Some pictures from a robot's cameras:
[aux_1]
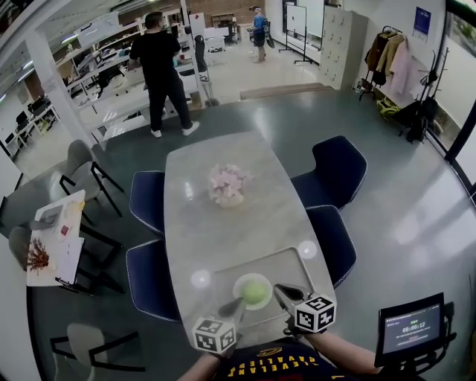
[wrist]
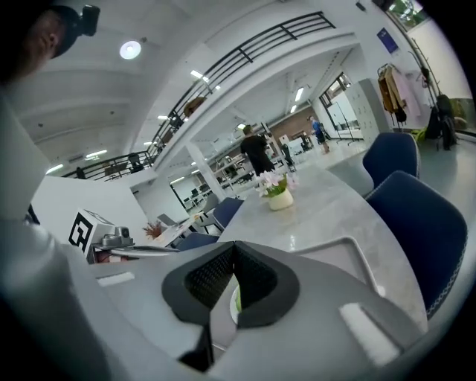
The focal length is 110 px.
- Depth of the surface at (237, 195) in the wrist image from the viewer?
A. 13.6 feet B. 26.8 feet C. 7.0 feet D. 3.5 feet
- A
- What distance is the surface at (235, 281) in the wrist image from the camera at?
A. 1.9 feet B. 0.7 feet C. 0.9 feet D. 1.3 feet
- C
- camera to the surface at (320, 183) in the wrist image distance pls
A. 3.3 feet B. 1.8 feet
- B
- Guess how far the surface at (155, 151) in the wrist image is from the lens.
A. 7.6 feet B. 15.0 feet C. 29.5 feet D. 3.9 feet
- B
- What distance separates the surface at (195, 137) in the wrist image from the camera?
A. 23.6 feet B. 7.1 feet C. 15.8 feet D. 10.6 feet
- D
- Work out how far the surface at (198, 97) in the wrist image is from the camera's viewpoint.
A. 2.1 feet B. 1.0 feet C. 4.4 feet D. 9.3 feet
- D
